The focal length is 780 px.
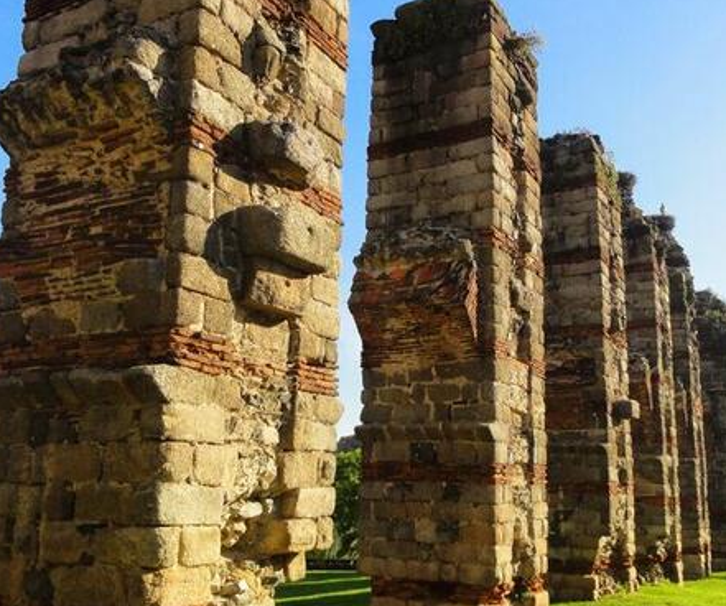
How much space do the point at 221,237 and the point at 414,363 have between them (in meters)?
5.00

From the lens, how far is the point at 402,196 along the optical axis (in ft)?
34.4

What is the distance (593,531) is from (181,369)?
1016 centimetres

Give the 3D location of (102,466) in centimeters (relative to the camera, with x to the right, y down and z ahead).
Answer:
(-153, 97, 469)

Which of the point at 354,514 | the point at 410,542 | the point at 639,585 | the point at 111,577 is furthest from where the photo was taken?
the point at 354,514

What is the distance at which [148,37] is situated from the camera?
516 centimetres

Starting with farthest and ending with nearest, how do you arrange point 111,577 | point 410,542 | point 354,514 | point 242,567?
1. point 354,514
2. point 410,542
3. point 242,567
4. point 111,577

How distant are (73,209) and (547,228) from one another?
10874 millimetres

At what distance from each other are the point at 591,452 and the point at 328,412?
851 cm

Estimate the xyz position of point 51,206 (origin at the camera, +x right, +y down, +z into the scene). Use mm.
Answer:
(-2120, -656, 5474)

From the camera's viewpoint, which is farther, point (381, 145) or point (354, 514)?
point (354, 514)

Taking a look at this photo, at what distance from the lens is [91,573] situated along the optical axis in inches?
180

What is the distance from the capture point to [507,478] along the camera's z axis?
30.4 feet

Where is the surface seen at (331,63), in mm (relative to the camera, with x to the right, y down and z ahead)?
(-255, -1982, 6562)

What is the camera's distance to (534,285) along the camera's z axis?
10.9m

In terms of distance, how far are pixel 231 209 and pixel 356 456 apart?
76.5 ft

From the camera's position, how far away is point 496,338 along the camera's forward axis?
940cm

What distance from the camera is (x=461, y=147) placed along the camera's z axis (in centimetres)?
1017

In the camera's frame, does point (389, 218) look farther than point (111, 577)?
Yes

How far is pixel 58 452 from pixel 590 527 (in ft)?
33.5

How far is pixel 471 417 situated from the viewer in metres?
9.29

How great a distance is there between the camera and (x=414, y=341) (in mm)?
9715

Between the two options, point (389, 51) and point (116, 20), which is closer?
point (116, 20)
